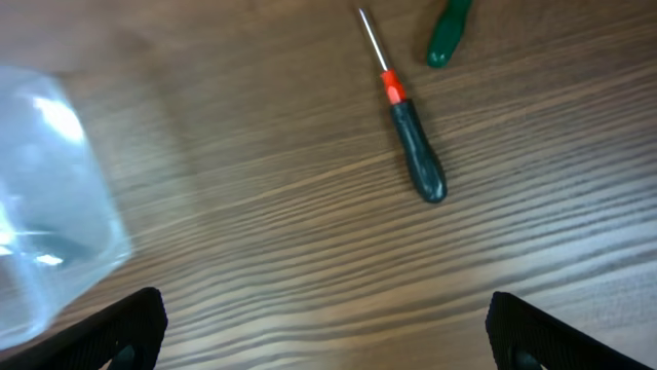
Query: How would the gripper need to translate, in its own coordinates, for its tips to touch the green handle located at [450, 26] (centimeters)? A rough figure will do.
Result: right: 8 centimetres, then up: 8 centimetres, then forward: 17 centimetres
